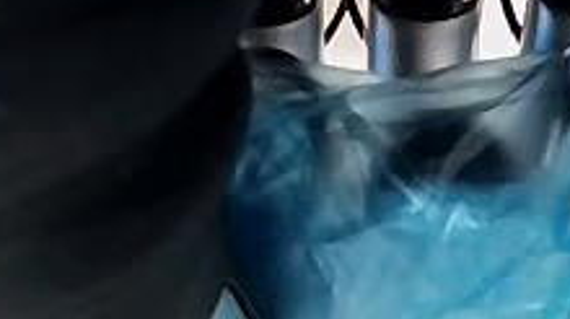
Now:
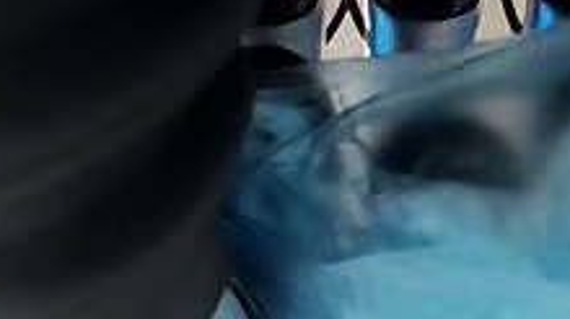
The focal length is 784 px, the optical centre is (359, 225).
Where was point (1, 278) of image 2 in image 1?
on the gripper
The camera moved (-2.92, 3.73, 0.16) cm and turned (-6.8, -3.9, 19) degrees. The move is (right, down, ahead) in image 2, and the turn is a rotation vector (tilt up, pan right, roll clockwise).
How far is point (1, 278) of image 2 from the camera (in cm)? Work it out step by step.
In image 1: it moves with the camera, so can't triangulate
Depth: about 6.8 cm
